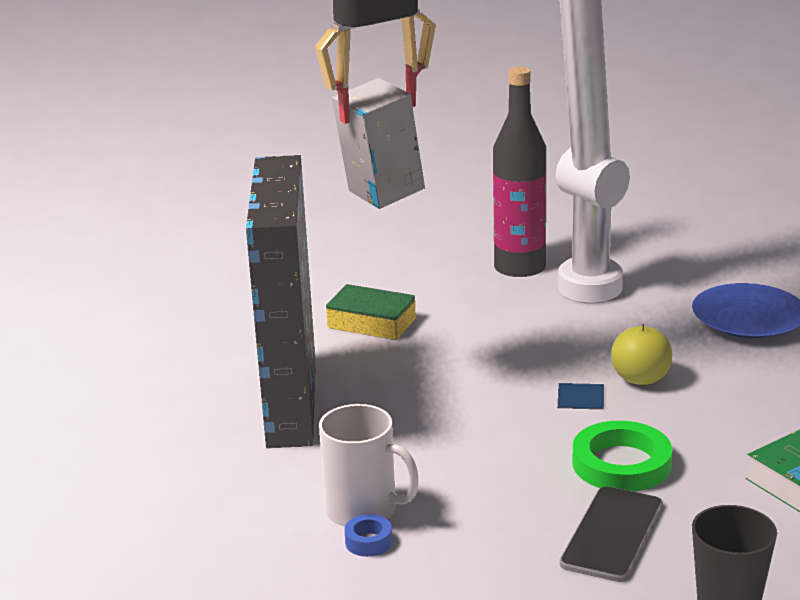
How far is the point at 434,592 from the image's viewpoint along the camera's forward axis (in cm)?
162.0

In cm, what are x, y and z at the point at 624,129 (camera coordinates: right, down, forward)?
(39.7, -30.1, 275.0)

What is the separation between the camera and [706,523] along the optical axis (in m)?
1.545

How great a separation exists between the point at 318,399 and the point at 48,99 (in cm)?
128.3

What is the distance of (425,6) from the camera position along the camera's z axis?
3443mm

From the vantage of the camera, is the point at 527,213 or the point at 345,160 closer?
the point at 345,160

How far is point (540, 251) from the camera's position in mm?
2249

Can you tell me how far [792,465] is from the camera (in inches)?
68.58

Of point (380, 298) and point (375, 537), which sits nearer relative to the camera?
point (375, 537)

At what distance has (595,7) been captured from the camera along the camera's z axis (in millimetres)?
1980

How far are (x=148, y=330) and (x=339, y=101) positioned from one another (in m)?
0.518

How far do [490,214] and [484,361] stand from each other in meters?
0.464

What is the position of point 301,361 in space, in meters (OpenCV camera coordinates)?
(-0.115, 0.072, 1.821)

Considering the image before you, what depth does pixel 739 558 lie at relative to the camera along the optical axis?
147.9 cm

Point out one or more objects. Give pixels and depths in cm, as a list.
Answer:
- phone (611, 534): 168.4 cm
- box (282, 300): 178.3 cm

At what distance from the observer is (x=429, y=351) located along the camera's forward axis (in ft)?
6.794

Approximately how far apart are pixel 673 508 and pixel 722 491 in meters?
0.067
